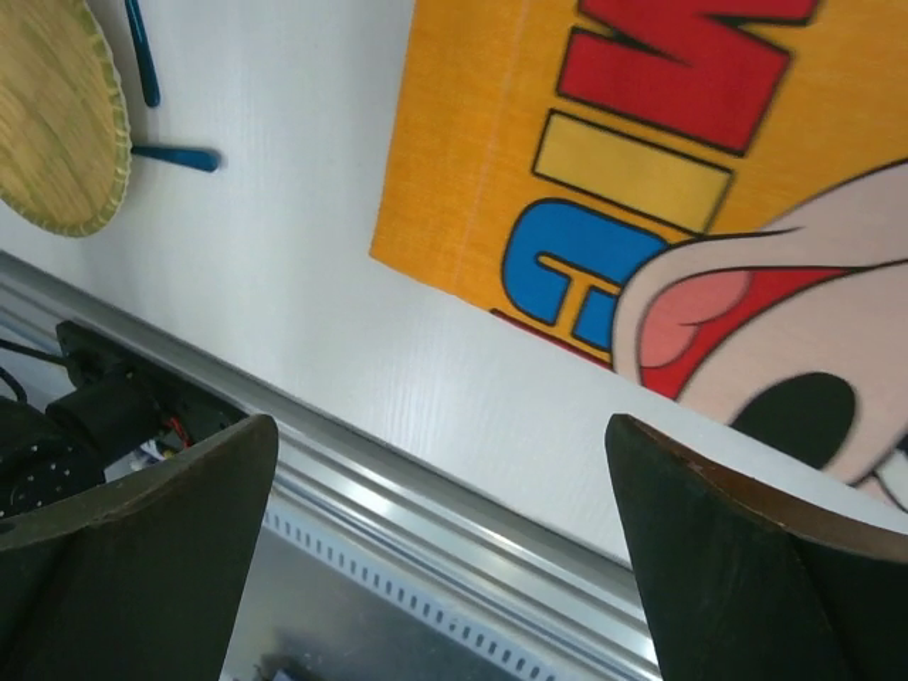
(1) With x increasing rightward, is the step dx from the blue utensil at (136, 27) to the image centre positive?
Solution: yes
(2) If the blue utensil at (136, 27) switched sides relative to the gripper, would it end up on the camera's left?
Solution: no
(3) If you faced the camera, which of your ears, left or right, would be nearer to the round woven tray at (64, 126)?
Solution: right
